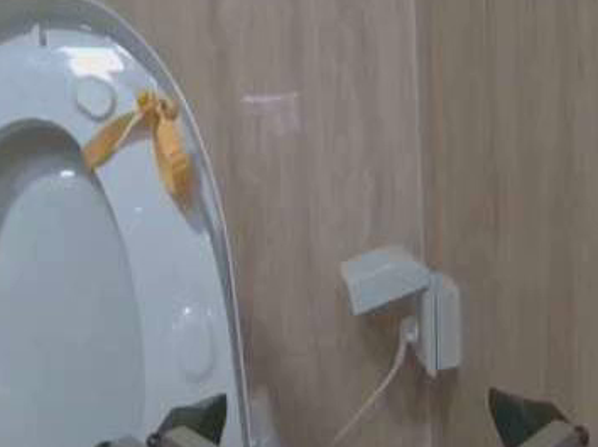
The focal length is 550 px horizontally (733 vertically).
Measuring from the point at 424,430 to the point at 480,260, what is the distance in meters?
0.282

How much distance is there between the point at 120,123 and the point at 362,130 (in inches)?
15.37

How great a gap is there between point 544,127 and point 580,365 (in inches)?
6.44

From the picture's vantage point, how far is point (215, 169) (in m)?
0.828

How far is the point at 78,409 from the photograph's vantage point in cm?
56.9

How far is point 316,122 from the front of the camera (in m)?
0.824

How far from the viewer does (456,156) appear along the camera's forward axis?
2.239 feet

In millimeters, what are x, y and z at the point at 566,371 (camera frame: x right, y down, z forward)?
(241, 101, 474)

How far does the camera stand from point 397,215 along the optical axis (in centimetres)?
82.4

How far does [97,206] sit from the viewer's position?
1.913 feet

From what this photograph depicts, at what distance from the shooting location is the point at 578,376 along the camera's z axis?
18.03 inches

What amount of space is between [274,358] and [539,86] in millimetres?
493

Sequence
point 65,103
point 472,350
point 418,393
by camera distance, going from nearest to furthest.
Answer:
point 65,103 → point 472,350 → point 418,393

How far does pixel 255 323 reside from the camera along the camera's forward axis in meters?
0.832

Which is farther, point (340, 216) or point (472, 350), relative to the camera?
point (340, 216)

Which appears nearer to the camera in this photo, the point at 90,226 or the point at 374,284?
the point at 90,226

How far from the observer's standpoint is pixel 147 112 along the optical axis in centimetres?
52.6

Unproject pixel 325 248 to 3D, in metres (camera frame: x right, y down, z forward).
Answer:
(0.041, 0.029, 0.829)

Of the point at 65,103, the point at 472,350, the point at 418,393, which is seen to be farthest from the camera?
the point at 418,393

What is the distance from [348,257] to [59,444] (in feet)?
1.417

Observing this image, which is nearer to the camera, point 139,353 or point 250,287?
point 139,353

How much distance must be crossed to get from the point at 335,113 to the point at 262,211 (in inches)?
6.08

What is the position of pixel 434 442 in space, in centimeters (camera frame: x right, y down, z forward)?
(20.5, 24.8, 80.5)
